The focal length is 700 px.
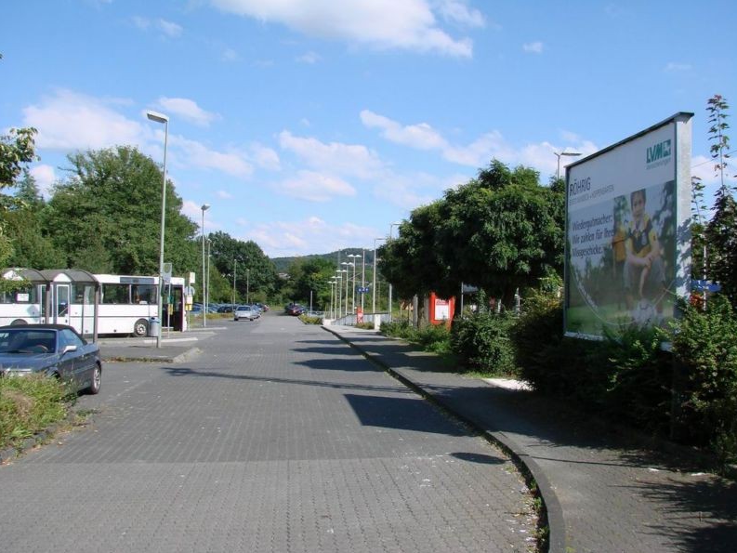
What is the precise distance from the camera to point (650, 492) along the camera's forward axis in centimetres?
632

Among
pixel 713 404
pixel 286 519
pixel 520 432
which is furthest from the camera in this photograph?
pixel 520 432

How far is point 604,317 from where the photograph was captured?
9.86 m

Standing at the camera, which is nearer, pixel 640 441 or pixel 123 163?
pixel 640 441

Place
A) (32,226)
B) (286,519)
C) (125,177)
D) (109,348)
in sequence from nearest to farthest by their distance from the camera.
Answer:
(286,519)
(109,348)
(32,226)
(125,177)

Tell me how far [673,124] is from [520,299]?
8671mm

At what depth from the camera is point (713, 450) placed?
23.4 ft

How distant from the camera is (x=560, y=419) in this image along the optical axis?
9934 millimetres

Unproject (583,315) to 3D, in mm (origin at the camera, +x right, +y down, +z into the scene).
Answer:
(3235, 588, 10521)

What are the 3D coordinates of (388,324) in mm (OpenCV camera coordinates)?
(1188, 2940, 42466)

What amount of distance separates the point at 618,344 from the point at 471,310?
10980mm

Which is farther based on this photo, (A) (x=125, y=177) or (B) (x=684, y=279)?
(A) (x=125, y=177)

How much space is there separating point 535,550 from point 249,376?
13.1 m

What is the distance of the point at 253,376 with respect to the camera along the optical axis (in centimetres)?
1750

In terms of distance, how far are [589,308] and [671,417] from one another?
2780 mm

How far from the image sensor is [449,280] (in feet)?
72.4

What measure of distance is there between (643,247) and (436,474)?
4.03 m

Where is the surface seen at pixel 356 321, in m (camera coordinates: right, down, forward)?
(-1.12, 4.15, 64.94)

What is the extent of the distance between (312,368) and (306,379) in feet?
10.1

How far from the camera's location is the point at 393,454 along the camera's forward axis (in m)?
8.44

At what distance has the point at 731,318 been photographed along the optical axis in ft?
25.0

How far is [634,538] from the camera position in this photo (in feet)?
17.0

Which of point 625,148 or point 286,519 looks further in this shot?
point 625,148
